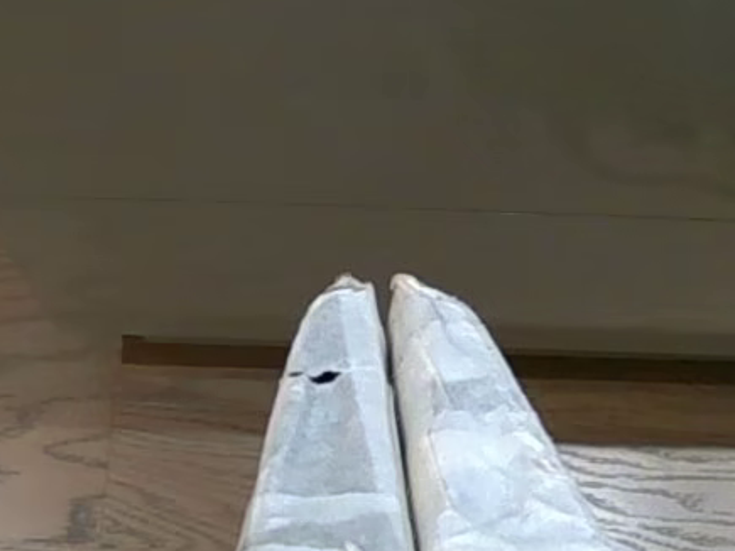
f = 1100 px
Need to know if point column 179, row 435 is further from the camera than point column 203, row 249.
=> yes
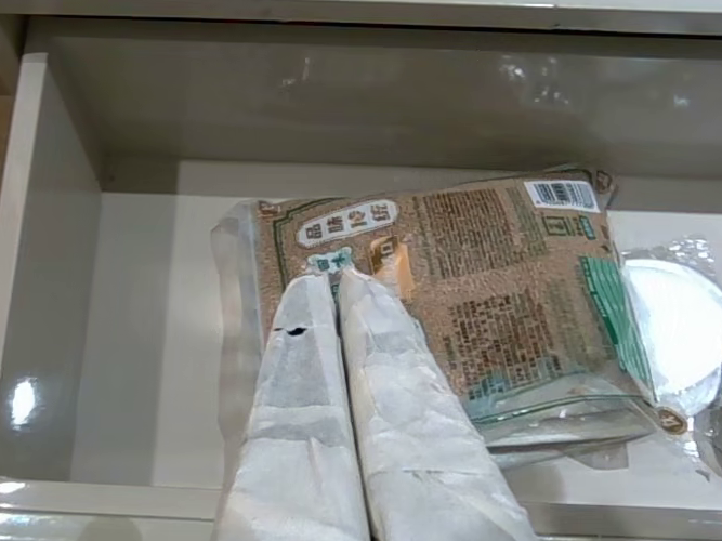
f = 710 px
Need to know if point column 447, row 74 is further from the camera than point column 187, row 188.
=> no
